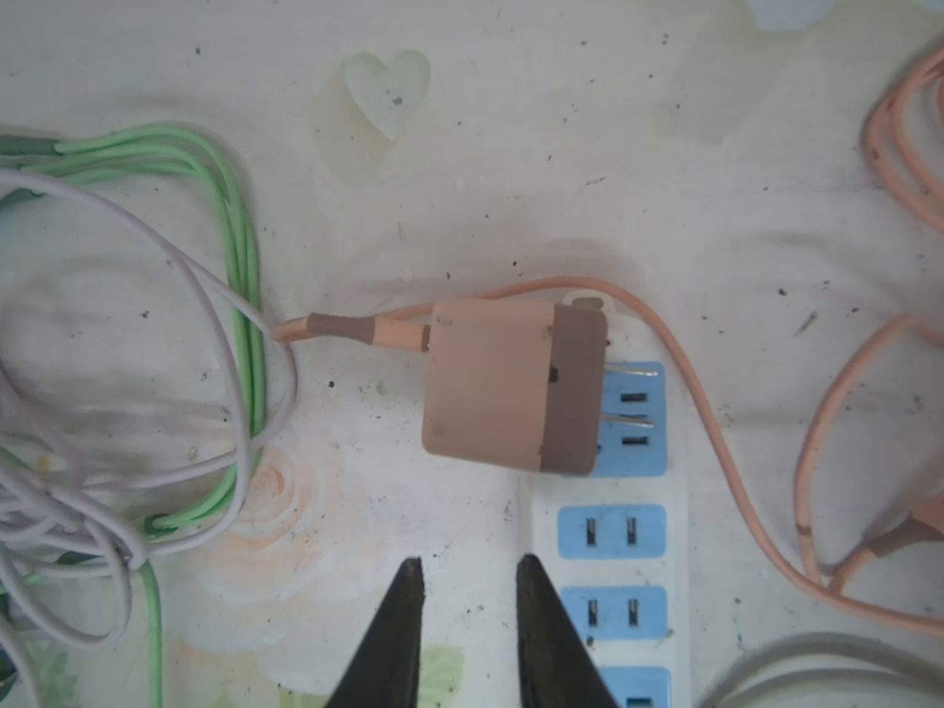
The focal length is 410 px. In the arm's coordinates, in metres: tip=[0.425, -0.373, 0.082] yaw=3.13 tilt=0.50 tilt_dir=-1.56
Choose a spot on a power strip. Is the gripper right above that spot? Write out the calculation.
Power strip: pixel (678, 553)
Spot straight below the gripper: (470, 497)
Offset right in the image: about 0.066 m
Offset up in the image: about -0.008 m
Image right, in the arm's axes = (cos(yaw), sin(yaw)) = (cos(3.13), sin(3.13)) = (-1.000, 0.012)
Image up, in the arm's axes = (-sin(yaw), cos(yaw)) = (-0.012, -1.000)
Move = offset right * image right + offset up * image up = 0.066 * (-1.000, 0.012) + (-0.008) * (-0.012, -1.000) = (-0.066, 0.009) m
Goal = tip + move = (0.425, -0.373) + (-0.066, 0.009) = (0.359, -0.364) m
Length of the move = sqrt((-0.066)^2 + 0.009^2) = 0.067 m
Lined up (within 0.02 m)? 0.067 >= 0.02, so no
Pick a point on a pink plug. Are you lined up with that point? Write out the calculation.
Pink plug: pixel (509, 384)
Spot straight below the gripper: (470, 497)
Offset right in the image: about 0.011 m
Offset up in the image: about 0.043 m
Image right, in the arm's axes = (cos(yaw), sin(yaw)) = (cos(3.13), sin(3.13)) = (-1.000, 0.012)
Image up, in the arm's axes = (-sin(yaw), cos(yaw)) = (-0.012, -1.000)
Move = offset right * image right + offset up * image up = 0.011 * (-1.000, 0.012) + 0.043 * (-0.012, -1.000) = (-0.012, -0.043) m
Goal = tip + move = (0.425, -0.373) + (-0.012, -0.043) = (0.413, -0.416) m
Length of the move = sqrt((-0.012)^2 + (-0.043)^2) = 0.045 m
Lined up (within 0.02 m)? 0.045 >= 0.02, so no
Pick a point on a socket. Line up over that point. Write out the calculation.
Socket: pixel (656, 462)
Spot straight below the gripper: (470, 497)
Offset right in the image: about 0.059 m
Offset up in the image: about 0.019 m
Image right, in the arm's axes = (cos(yaw), sin(yaw)) = (cos(3.13), sin(3.13)) = (-1.000, 0.012)
Image up, in the arm's axes = (-sin(yaw), cos(yaw)) = (-0.012, -1.000)
Move = offset right * image right + offset up * image up = 0.059 * (-1.000, 0.012) + 0.019 * (-0.012, -1.000) = (-0.059, -0.018) m
Goal = tip + move = (0.425, -0.373) + (-0.059, -0.018) = (0.366, -0.391) m
Length of the move = sqrt((-0.059)^2 + (-0.018)^2) = 0.062 m
Lined up already (within 0.02 m)? 0.062 >= 0.02, so no
